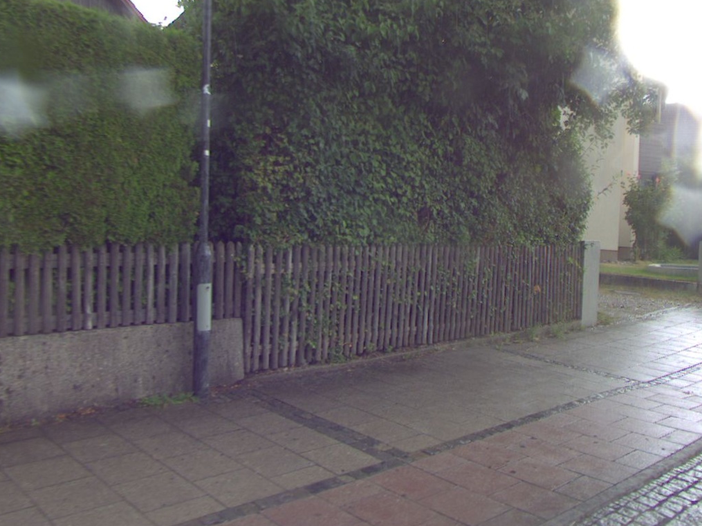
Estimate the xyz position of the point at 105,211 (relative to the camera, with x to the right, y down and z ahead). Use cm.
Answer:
(-166, -34, 456)

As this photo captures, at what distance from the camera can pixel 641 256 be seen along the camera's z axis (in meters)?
19.5

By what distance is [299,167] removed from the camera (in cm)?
584

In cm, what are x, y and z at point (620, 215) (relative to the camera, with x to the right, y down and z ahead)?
(869, -149, 2252)

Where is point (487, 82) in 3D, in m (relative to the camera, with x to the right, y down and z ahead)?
(1.39, -1.79, 7.04)

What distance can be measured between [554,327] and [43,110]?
6686 mm

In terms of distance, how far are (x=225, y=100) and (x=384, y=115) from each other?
1612mm

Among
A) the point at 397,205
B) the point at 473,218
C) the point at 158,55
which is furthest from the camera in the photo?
the point at 473,218

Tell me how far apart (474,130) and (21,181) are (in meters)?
4.79

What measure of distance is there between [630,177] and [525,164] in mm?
15690

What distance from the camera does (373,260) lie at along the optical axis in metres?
6.39

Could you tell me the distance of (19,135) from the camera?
13.3ft

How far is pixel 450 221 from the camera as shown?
7.32m

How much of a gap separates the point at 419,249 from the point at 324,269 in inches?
50.7

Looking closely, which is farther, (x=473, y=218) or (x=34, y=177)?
(x=473, y=218)

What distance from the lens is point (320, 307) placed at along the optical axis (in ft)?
19.6

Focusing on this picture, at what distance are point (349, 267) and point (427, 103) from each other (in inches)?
76.6

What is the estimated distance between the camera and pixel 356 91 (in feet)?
20.6

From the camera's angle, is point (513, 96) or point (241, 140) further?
point (513, 96)

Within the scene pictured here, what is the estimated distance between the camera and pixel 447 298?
23.9 feet

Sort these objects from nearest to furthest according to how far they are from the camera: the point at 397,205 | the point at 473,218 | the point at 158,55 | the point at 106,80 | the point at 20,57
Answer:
the point at 20,57 < the point at 106,80 < the point at 158,55 < the point at 397,205 < the point at 473,218

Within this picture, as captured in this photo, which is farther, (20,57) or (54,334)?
(54,334)

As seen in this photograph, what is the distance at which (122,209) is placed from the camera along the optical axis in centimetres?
462
